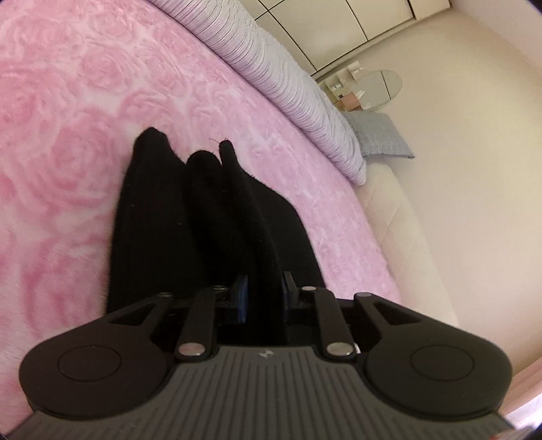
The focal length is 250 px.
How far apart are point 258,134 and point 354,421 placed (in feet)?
1.870

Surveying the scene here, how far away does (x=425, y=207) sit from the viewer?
1300mm

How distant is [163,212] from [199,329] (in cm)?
13.9

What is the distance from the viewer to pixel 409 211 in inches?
48.35

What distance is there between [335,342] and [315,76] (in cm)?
246.1

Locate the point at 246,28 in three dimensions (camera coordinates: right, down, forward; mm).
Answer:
(-57, -573, 613)

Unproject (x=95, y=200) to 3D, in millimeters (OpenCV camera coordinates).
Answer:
(-130, -13, 162)

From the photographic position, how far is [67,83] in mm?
171

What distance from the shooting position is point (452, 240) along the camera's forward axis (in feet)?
3.809

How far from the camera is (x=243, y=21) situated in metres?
0.610

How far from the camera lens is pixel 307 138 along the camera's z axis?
1012 millimetres

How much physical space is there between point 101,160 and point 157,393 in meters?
0.203

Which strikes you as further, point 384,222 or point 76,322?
point 384,222

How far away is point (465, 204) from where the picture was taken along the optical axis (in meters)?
1.150

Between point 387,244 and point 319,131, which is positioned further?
point 387,244

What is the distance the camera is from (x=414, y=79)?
4.953 feet

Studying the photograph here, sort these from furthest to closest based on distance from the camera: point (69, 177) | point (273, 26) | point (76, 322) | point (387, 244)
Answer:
point (273, 26)
point (387, 244)
point (69, 177)
point (76, 322)

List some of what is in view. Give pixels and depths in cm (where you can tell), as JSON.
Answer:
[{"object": "blue cushion", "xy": [383, 135], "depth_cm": 132.2}, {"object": "striped grey-white duvet", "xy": [288, 85], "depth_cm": 77.4}, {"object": "black garment", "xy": [203, 220]}, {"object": "pink rose-patterned blanket", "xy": [68, 135], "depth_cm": 15.8}]
